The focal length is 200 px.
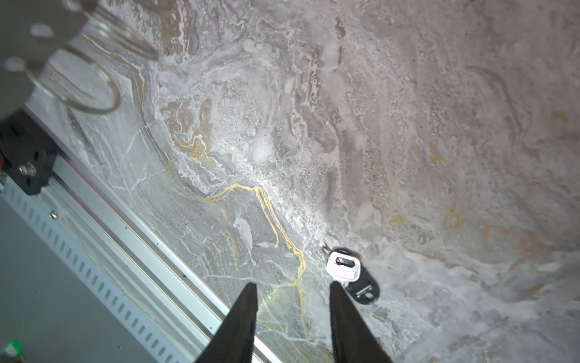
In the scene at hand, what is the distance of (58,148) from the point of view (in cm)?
21.4

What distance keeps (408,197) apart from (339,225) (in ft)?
0.165

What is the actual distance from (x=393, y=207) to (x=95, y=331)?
37.2 cm

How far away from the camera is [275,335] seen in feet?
0.620

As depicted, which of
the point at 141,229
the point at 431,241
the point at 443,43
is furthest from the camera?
the point at 141,229

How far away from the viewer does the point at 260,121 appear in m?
0.155

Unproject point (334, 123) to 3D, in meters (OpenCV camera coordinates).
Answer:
(0.030, -0.034, 0.142)

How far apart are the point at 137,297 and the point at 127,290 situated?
14 millimetres

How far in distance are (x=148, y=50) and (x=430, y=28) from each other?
206 millimetres

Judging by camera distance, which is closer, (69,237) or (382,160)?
(382,160)

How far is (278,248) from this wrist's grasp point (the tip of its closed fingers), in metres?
0.078

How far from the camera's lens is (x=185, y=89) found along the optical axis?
16.6 centimetres

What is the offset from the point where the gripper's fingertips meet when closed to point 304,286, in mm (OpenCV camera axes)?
(12, 36, 78)

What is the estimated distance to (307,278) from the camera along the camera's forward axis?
17.0 centimetres

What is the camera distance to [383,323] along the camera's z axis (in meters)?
0.160

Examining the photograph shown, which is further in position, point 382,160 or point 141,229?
point 141,229

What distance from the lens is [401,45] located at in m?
0.125

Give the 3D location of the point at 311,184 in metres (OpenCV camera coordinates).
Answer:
(0.015, 0.006, 0.154)

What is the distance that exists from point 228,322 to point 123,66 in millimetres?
212

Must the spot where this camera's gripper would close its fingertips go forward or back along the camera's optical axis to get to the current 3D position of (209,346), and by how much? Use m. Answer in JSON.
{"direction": "back", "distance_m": 0.034}

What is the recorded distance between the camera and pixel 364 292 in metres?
0.158

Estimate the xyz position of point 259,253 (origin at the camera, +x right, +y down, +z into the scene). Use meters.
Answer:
(-0.028, 0.063, 0.177)

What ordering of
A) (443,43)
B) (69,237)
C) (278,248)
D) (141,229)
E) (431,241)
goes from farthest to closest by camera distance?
(69,237)
(141,229)
(278,248)
(431,241)
(443,43)

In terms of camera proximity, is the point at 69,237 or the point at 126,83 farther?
the point at 69,237

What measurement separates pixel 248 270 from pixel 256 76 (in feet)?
0.500

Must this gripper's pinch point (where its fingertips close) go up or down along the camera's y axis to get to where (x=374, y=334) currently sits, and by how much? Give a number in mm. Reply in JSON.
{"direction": "down", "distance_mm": 68}

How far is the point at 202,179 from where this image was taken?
177 millimetres
